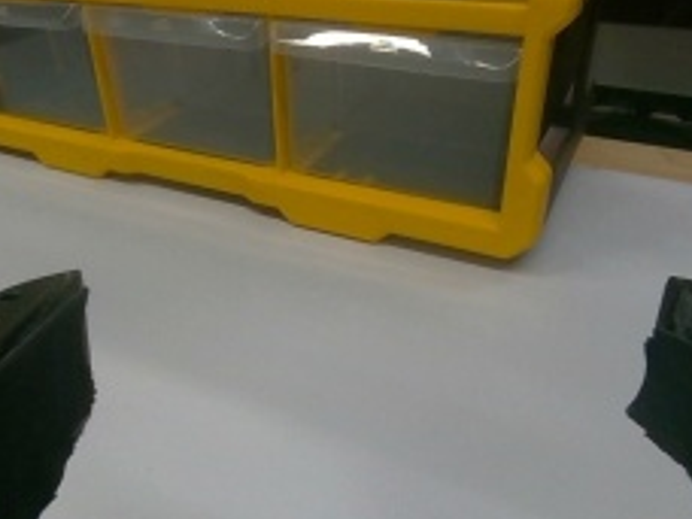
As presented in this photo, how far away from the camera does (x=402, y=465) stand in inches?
9.00

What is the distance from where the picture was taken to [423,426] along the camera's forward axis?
244 millimetres

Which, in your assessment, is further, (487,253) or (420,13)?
(487,253)

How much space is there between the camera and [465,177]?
1.046 ft

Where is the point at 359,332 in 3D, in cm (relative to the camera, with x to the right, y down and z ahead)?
(0.5, 3.2, 28.7)

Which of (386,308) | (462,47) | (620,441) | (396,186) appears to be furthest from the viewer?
(396,186)

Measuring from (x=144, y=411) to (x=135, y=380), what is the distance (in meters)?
0.018

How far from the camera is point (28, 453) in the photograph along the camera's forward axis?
0.246 ft

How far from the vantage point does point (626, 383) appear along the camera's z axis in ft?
0.858

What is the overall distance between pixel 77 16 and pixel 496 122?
0.776ft

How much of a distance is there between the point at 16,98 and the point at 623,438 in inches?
16.06

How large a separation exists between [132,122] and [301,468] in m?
0.255

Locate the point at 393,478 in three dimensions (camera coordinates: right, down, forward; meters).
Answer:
(0.016, 0.074, 0.224)

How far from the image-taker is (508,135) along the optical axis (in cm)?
29.7

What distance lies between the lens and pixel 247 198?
37.0 centimetres

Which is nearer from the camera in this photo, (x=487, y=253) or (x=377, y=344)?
(x=377, y=344)

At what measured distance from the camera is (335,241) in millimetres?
350

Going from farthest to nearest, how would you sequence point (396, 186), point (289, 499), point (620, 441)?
point (396, 186) → point (620, 441) → point (289, 499)

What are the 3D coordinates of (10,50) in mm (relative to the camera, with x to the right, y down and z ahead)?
(-214, -133, 406)

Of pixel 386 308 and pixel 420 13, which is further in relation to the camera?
pixel 386 308

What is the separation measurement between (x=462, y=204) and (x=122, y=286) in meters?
0.171

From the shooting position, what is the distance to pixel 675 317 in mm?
92

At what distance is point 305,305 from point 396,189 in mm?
79
